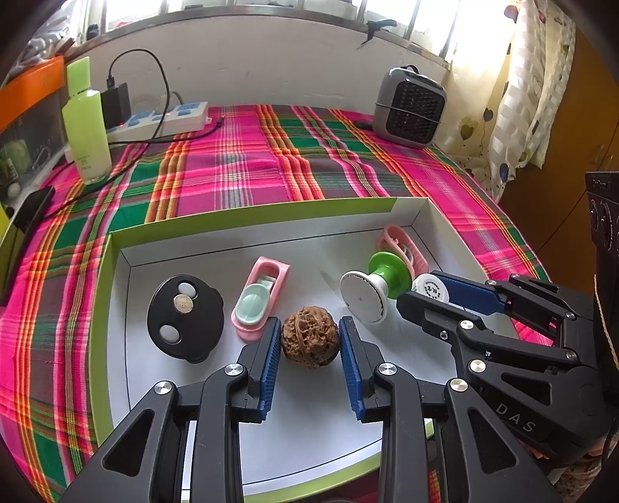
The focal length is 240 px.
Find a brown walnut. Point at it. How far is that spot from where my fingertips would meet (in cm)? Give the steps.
Where the fingertips would meet: pixel (308, 325), depth ≈ 13.1 cm
Brown walnut: pixel (310, 336), depth ≈ 10.4 cm
Forward = object depth - fingertip depth = 10.4 - 13.1 = -2.7 cm
Right of the fingertips ≈ 0.1 cm
Down from the fingertips ≈ -0.2 cm
Straight-line distance = sqrt(forward^2 + right^2 + down^2) = sqrt((-2.7)^2 + 0.1^2 + (-0.2)^2) = 2.7 cm
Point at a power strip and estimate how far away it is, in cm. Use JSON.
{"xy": [184, 120], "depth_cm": 24.9}
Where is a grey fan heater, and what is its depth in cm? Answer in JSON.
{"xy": [410, 108], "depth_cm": 29.1}
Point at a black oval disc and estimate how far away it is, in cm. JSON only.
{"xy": [186, 317], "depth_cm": 10.1}
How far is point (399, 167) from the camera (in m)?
0.284
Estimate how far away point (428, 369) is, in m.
0.127
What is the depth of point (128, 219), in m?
0.157
